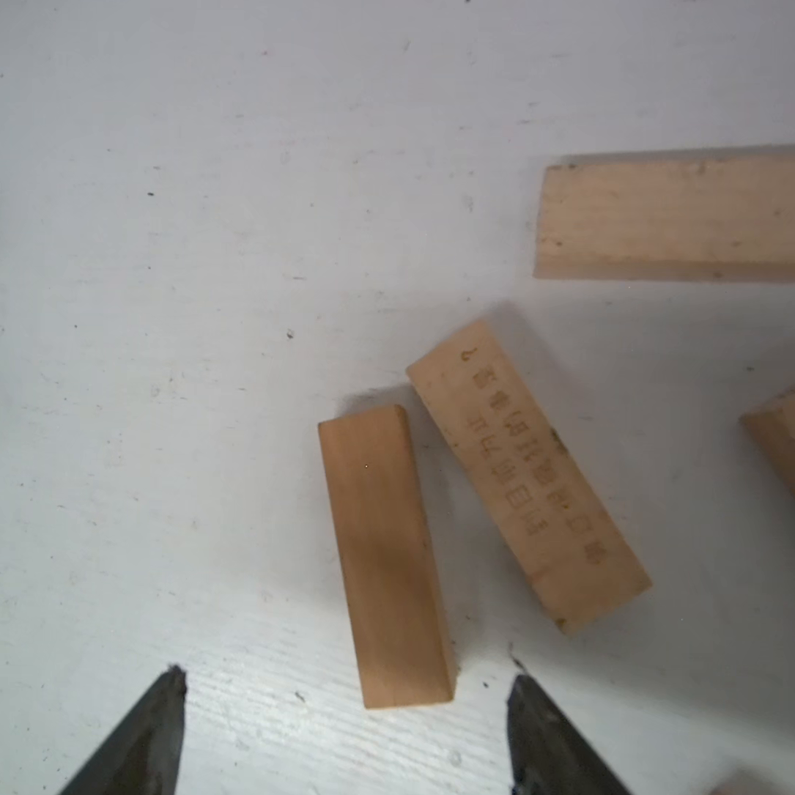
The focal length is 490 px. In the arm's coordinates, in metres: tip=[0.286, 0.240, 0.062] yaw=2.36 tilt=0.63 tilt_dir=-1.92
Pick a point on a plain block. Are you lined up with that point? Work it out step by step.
Plain block: at (384, 557)
Where the gripper would land if lowered vertically: (380, 640)
Error right in the picture ≈ 0.001 m
Error up in the picture ≈ 0.021 m
Picture right, in the arm's axes = (cos(yaw), sin(yaw)) = (cos(2.36), sin(2.36)) = (-0.710, 0.704)
Picture up, in the arm's axes = (-sin(yaw), cos(yaw)) = (-0.704, -0.710)
Move = error right * picture right + error up * picture up = 0.001 * (-0.710, 0.704) + 0.021 * (-0.704, -0.710) = (-0.015, -0.014) m
Goal = tip + move = (0.286, 0.240) + (-0.015, -0.014) = (0.271, 0.226) m
Length of the move = sqrt((-0.015)^2 + (-0.014)^2) = 0.021 m
Lined up (within 0.02 m)? 0.021 >= 0.02, so no
